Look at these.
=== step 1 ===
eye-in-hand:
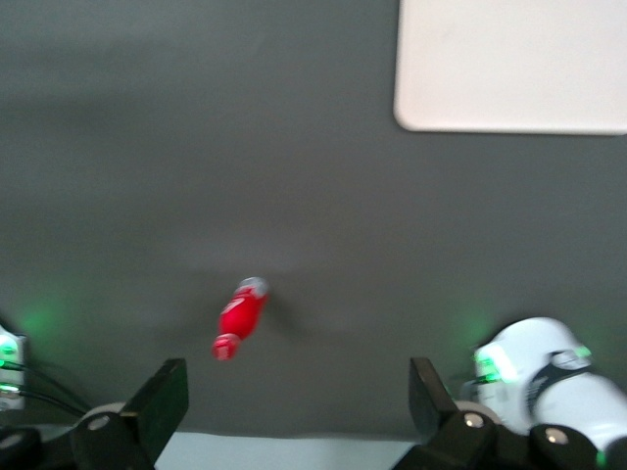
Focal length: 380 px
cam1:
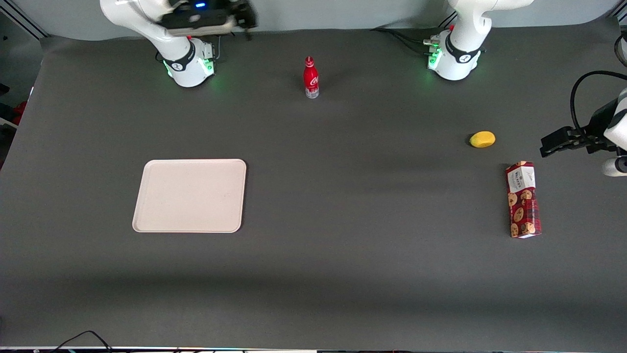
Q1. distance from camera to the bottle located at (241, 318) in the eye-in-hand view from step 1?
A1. About 543 millimetres.

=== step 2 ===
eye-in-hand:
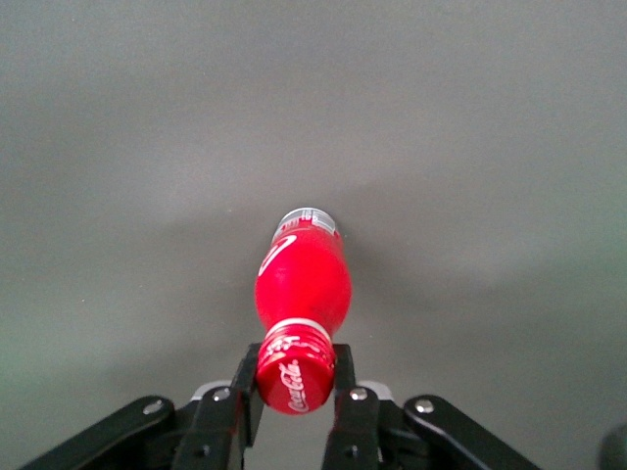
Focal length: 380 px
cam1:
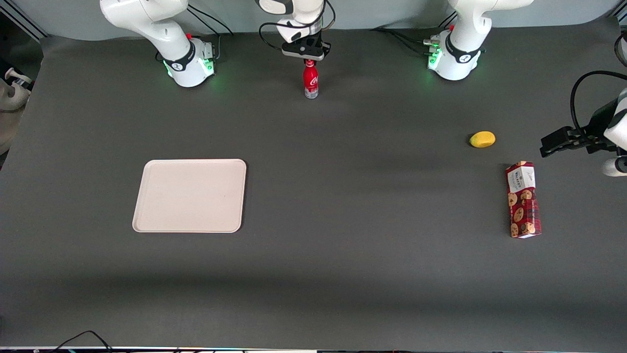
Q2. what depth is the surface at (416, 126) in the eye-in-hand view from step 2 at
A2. 302 millimetres or so.

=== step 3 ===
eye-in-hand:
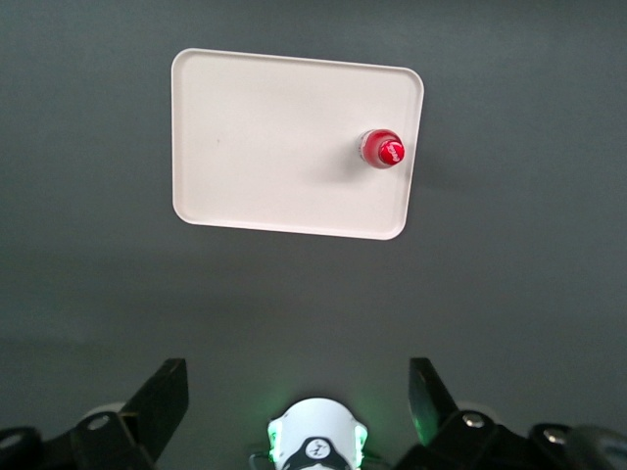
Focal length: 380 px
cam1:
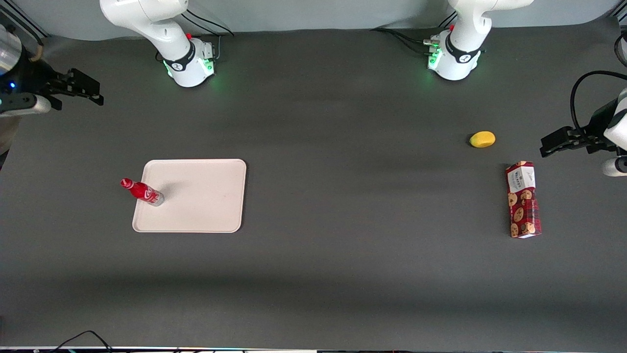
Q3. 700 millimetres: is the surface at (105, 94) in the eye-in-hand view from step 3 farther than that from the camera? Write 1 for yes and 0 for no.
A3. 0

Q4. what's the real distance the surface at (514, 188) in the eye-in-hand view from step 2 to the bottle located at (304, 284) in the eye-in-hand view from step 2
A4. It's about 235 millimetres.

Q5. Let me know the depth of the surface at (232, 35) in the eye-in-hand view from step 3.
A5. It's about 552 millimetres away.

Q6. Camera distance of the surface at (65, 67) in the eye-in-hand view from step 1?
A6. Depth: 574 millimetres.

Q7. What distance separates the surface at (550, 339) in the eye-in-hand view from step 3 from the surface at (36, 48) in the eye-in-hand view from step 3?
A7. 975 millimetres

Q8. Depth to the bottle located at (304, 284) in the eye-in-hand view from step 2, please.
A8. Roughly 171 millimetres from the viewpoint.

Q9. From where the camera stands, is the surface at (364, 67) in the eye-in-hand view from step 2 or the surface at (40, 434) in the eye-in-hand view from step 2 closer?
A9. The surface at (364, 67) in the eye-in-hand view from step 2, by the look of it.

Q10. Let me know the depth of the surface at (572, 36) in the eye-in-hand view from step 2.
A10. Maybe 293 millimetres.

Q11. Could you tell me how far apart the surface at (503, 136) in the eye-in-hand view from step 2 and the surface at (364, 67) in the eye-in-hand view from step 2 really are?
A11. The distance is about 126 millimetres.

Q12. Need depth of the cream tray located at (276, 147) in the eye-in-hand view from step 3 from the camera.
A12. The cream tray located at (276, 147) in the eye-in-hand view from step 3 sits about 593 millimetres away.

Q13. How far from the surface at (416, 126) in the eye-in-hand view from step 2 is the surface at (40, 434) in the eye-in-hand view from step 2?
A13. About 434 millimetres, straight-line.

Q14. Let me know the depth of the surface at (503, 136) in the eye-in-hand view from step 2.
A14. 308 millimetres or so.

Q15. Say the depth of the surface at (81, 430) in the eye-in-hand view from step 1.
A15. The surface at (81, 430) in the eye-in-hand view from step 1 sits about 95 millimetres away.

